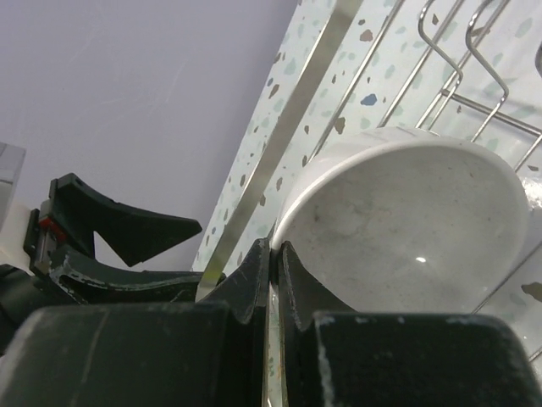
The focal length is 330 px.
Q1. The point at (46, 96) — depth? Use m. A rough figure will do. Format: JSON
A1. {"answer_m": 0.43}

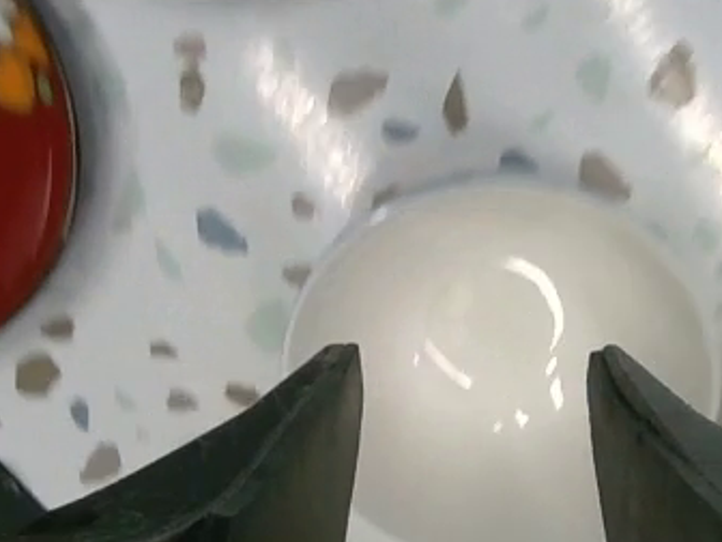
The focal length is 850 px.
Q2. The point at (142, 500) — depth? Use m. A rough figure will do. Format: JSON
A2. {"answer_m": 0.08}

